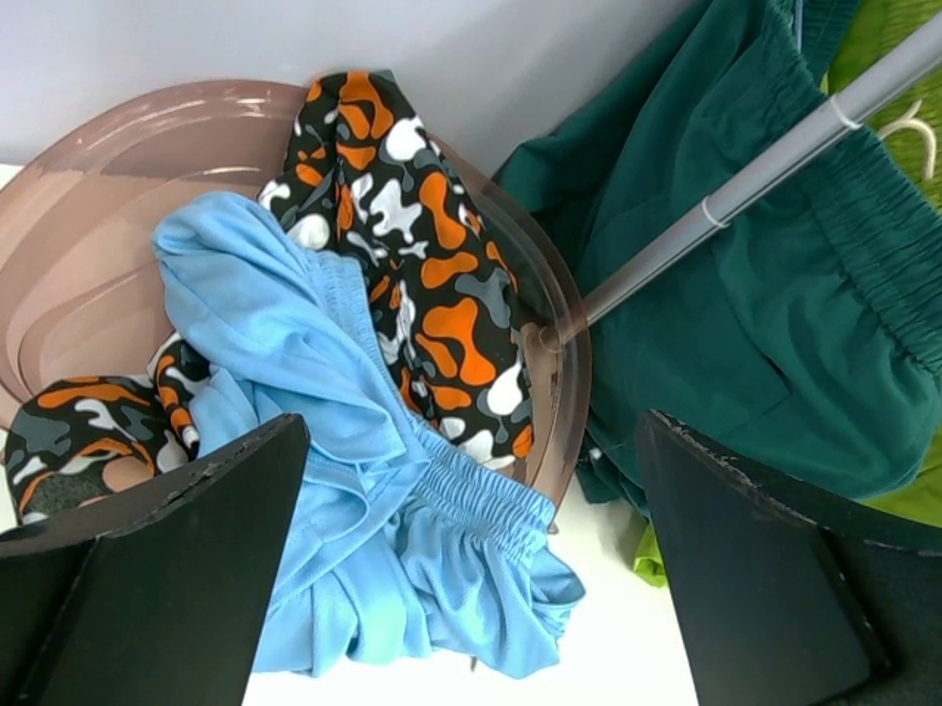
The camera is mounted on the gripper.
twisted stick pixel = twisted stick not found
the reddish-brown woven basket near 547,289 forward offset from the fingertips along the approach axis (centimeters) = not in frame
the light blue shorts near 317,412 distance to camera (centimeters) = 39
